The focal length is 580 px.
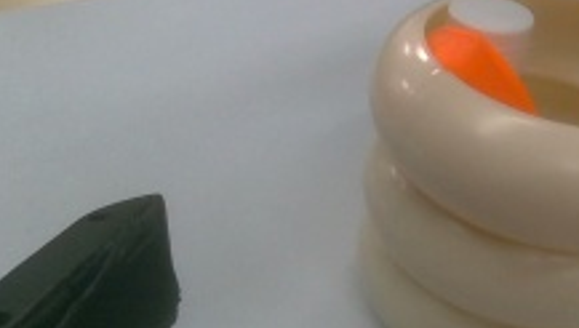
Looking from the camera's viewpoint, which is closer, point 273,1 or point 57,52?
point 57,52

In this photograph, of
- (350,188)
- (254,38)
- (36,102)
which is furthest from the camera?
(254,38)

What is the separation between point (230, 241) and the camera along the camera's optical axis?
0.233 meters

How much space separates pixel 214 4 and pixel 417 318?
0.278 m

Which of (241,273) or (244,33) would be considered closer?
(241,273)

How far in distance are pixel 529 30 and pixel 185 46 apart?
0.229m

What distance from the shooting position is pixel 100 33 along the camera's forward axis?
1.185 feet

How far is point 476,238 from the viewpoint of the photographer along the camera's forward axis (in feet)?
0.468

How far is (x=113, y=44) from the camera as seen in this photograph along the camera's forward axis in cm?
35.2

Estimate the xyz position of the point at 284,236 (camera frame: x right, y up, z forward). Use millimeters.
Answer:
(-1, -29, 235)

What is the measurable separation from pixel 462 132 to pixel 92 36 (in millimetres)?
282

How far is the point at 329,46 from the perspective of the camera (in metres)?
0.349

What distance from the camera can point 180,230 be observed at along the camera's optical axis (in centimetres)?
24.0

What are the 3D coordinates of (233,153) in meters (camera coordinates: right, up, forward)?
(-0.025, 0.005, 0.276)

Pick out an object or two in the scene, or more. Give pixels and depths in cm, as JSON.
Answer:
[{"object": "white cap", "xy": [492, 14], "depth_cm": 16.5}, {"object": "cream ringed holder", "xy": [556, 193], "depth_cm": 12.1}]

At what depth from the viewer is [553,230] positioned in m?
0.125

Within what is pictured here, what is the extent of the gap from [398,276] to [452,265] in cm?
2.9

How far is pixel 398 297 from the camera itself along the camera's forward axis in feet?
0.585
